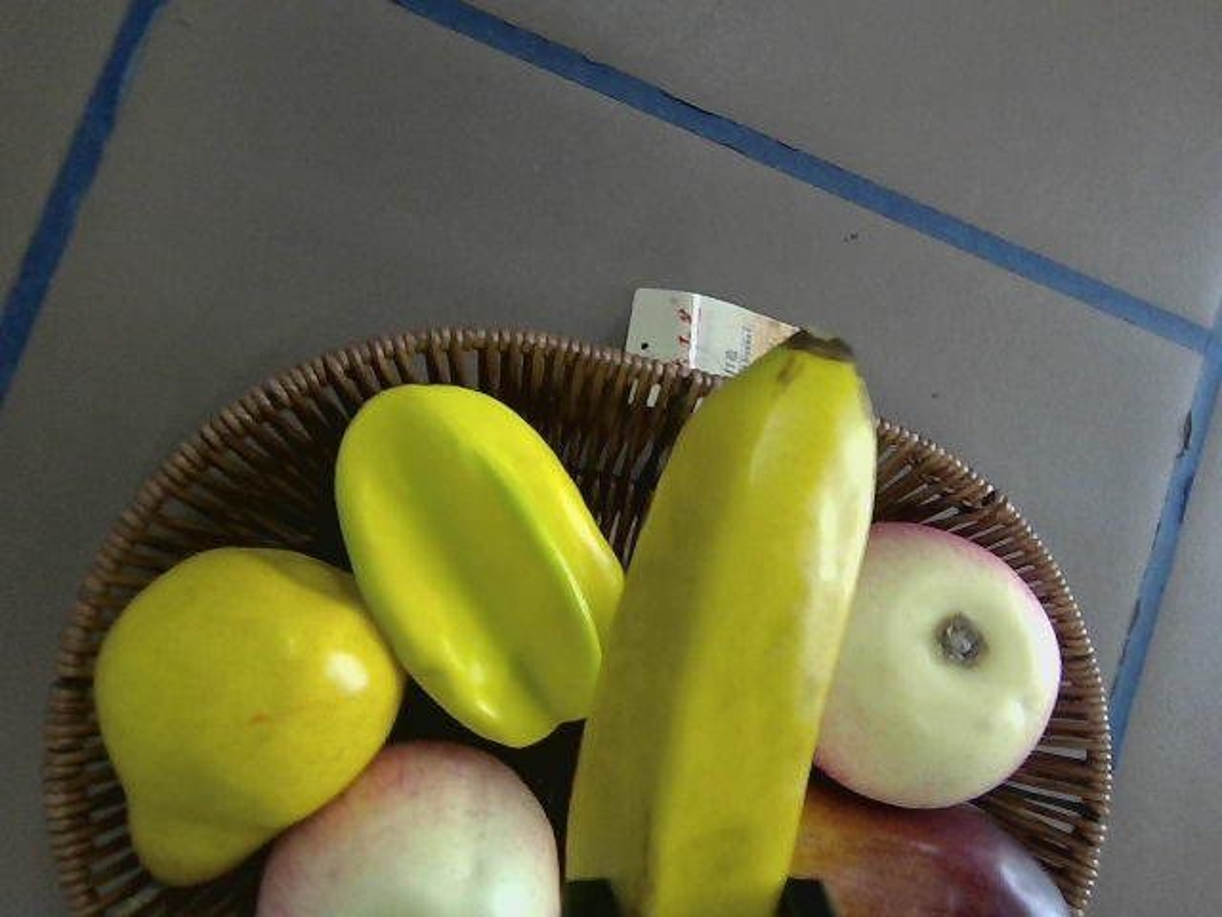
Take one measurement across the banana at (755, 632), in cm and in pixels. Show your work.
Real size ≈ 3.2 cm
Edge pixels: (622, 601), (838, 652)
Apparent size = sqrt((838 - 622)^2 + (652 - 601)^2) = 222 px
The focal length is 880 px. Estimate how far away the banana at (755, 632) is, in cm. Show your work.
Depth = focal length * real size / apparent size = 880 * 3.2 / 222 = 12.7 cm
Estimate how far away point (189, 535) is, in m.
0.243
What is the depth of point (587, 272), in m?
0.300
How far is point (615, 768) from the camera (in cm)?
12.7
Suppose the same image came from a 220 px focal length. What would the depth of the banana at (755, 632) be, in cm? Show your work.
Depth = focal length * real size / apparent size = 220 * 3.2 / 222 = 3.2 cm
